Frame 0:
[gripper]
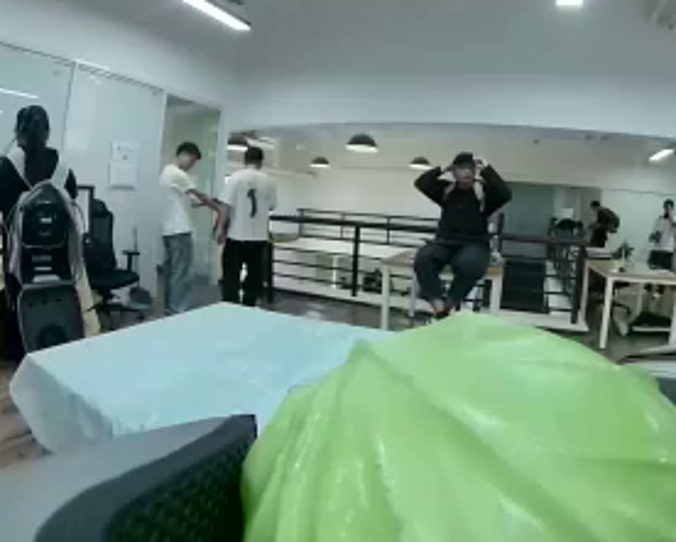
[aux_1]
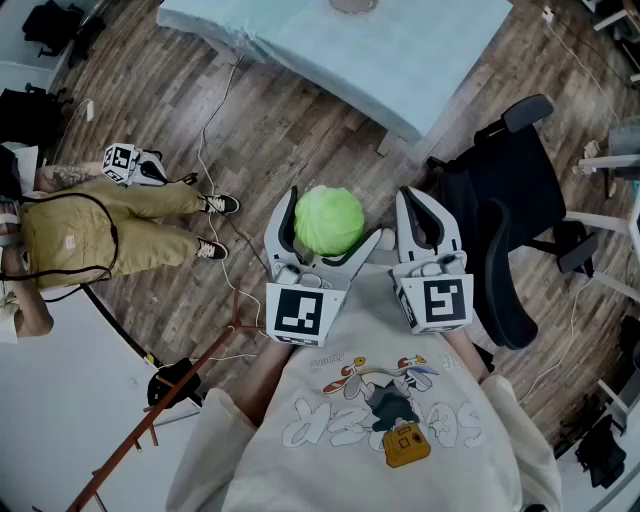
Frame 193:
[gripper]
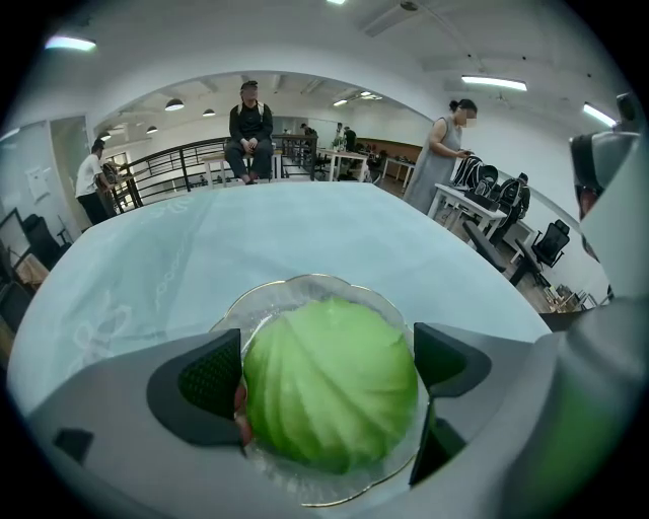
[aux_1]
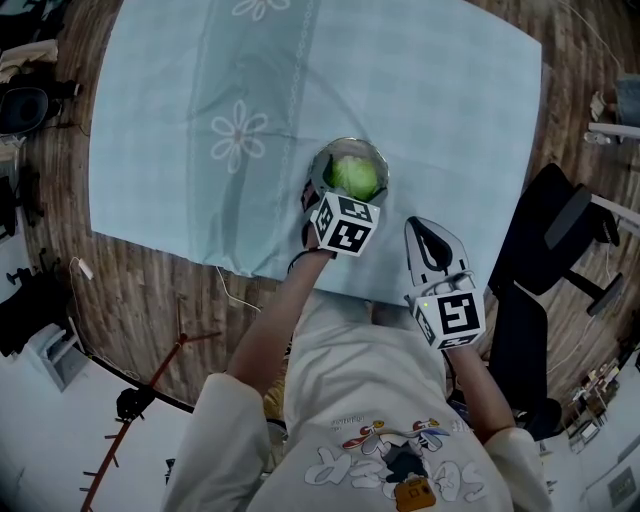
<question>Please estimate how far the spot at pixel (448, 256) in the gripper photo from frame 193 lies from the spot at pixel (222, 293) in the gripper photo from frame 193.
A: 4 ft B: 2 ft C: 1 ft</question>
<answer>C: 1 ft</answer>
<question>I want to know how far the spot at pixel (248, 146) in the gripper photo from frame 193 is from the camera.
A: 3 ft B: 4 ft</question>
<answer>B: 4 ft</answer>
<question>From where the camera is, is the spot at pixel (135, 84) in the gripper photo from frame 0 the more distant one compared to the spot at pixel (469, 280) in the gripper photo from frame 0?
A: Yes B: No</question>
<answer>A: Yes</answer>
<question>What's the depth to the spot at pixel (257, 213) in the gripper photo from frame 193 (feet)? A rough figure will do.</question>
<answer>1 ft</answer>
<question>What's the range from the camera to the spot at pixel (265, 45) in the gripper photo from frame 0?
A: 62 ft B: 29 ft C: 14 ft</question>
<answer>C: 14 ft</answer>
